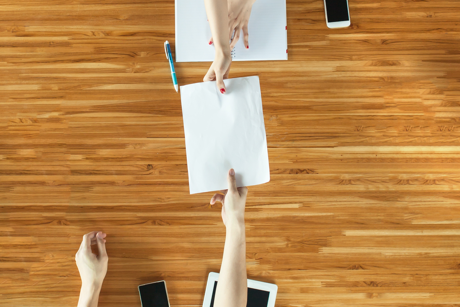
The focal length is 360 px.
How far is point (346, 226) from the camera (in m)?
1.065
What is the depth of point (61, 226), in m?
1.046
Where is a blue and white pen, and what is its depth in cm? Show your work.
Pixel: (171, 64)
Edge pixels: (166, 41), (176, 91)
Apparent size = sqrt((176 - 166)**2 + (91 - 41)**2) = 51 px
Physical size ~ 14.6 cm
Depth = focal length * physical size / apparent size = 360 * 14.6 / 51 = 103.1 cm
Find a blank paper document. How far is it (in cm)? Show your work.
Pixel: (224, 134)
Edge pixels: (223, 80), (227, 187)
Apparent size = sqrt((227 - 223)**2 + (187 - 80)**2) = 107 px
Physical size ~ 27.9 cm
Depth = focal length * physical size / apparent size = 360 * 27.9 / 107 = 93.9 cm
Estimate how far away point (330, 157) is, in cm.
105.9
